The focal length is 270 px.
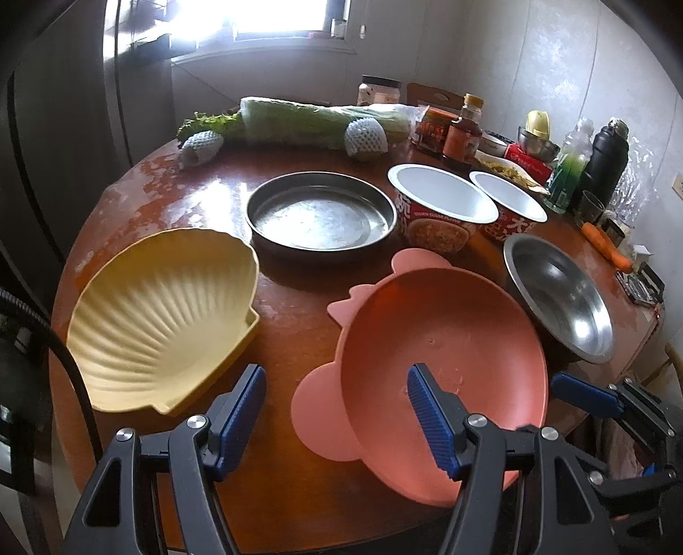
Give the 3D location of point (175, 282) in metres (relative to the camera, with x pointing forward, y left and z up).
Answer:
(0.172, 0.124, -0.002)

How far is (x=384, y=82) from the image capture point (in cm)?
47.3

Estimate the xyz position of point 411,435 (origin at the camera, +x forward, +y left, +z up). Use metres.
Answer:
(0.118, -0.037, -0.081)

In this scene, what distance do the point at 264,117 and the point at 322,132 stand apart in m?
0.095

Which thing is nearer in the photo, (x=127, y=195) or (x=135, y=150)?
(x=127, y=195)

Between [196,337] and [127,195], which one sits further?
[127,195]

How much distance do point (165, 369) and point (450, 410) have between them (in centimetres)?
15.3

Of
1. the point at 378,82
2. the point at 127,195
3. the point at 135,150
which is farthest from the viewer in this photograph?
the point at 135,150

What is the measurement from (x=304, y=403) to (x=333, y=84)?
1.461 metres

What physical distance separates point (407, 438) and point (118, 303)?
0.213m

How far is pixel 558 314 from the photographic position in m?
0.204

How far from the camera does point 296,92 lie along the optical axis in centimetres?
109.9

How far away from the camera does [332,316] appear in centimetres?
14.3

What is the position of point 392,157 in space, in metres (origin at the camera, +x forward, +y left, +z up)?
(0.421, -0.088, 0.209)

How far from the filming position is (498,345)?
16.2 centimetres

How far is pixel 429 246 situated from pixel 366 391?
149mm

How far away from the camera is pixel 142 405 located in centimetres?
8.8

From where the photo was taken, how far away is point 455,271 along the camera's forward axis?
0.591 ft

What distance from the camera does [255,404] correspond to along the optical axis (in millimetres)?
96

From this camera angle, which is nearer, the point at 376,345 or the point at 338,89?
the point at 376,345

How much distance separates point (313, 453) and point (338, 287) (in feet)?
0.381

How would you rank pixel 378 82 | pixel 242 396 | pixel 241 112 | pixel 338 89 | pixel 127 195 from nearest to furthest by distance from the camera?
pixel 242 396
pixel 127 195
pixel 241 112
pixel 378 82
pixel 338 89

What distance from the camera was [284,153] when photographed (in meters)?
0.381
